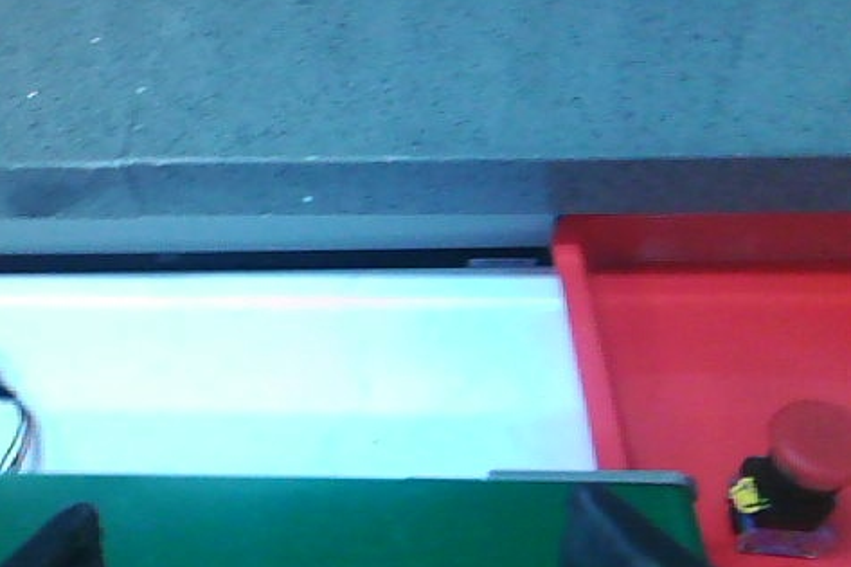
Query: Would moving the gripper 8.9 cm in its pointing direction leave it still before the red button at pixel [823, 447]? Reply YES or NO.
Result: YES
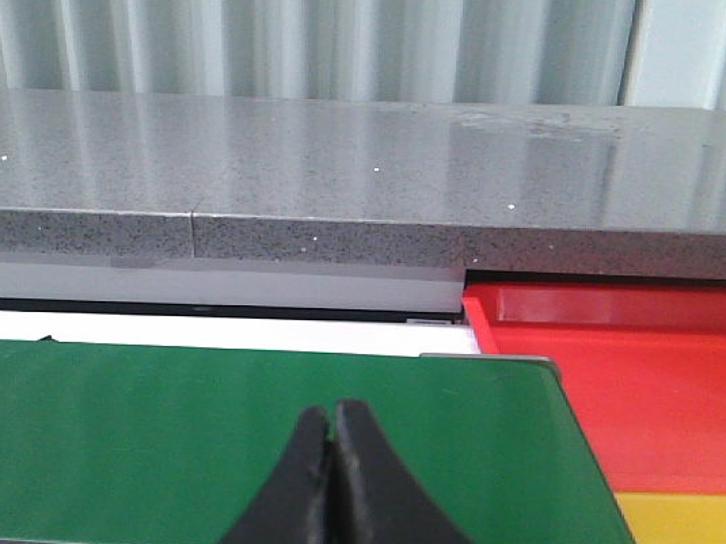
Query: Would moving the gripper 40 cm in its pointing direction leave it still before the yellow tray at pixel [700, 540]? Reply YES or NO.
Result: NO
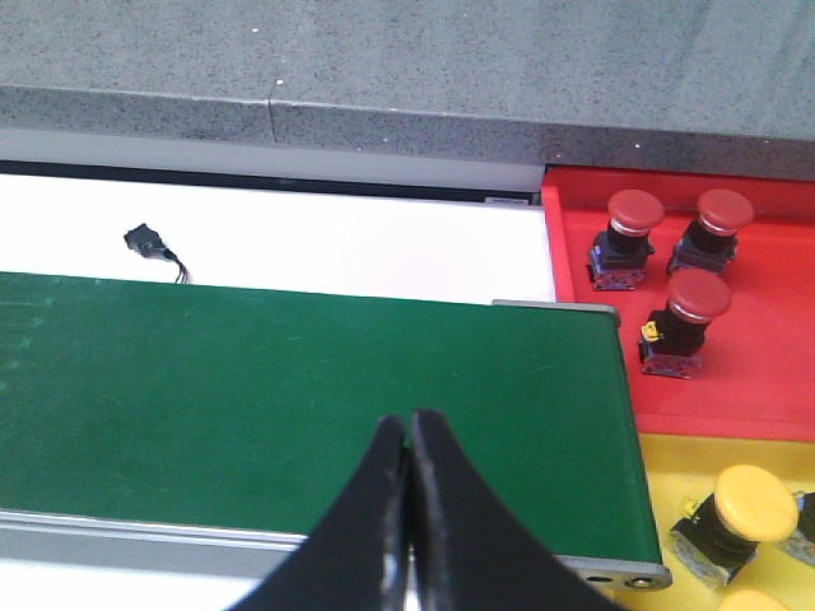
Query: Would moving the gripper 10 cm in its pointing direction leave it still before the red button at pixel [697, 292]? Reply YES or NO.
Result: YES
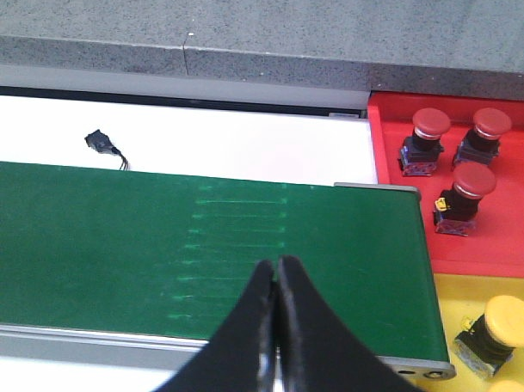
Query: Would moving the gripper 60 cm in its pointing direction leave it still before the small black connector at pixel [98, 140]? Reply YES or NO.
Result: NO
